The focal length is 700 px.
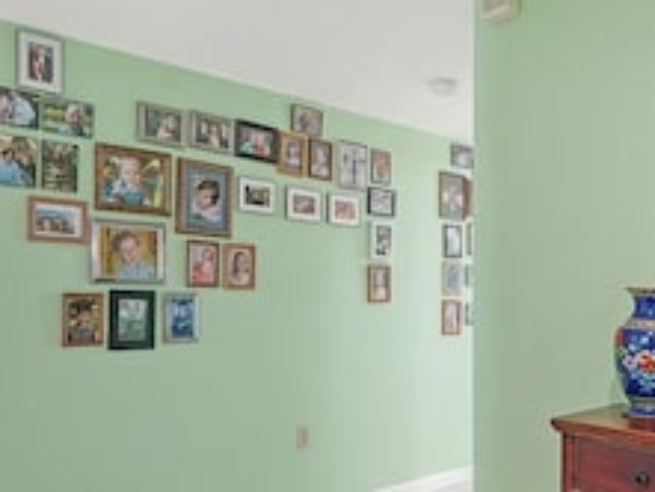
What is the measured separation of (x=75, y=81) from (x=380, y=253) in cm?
185

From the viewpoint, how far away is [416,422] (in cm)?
419

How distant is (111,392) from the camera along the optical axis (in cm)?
300

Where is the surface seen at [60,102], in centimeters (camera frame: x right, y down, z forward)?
(-105, -56, 290)

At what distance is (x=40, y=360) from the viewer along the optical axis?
2.84 metres

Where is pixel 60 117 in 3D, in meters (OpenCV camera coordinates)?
(-1.05, -0.50, 2.90)

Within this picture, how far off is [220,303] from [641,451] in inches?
85.5

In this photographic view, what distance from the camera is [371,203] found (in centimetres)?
396

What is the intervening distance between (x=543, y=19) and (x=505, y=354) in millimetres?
1094

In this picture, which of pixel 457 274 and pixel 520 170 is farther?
pixel 457 274

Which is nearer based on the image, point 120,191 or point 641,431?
point 641,431

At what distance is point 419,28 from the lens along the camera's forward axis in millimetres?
2803

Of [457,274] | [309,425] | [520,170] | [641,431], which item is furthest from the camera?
[457,274]

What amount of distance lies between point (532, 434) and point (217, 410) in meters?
1.62

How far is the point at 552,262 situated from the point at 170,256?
1726mm

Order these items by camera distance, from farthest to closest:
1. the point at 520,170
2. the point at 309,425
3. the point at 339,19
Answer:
1. the point at 309,425
2. the point at 339,19
3. the point at 520,170

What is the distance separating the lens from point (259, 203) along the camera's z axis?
3.48 m

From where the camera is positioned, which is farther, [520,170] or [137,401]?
[137,401]

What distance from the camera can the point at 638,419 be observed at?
66.2 inches

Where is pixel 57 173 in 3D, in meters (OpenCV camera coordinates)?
(-1.06, -0.28, 2.89)

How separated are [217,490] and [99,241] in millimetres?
1278

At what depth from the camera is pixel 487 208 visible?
240 cm

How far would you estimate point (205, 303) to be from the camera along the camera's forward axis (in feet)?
10.8
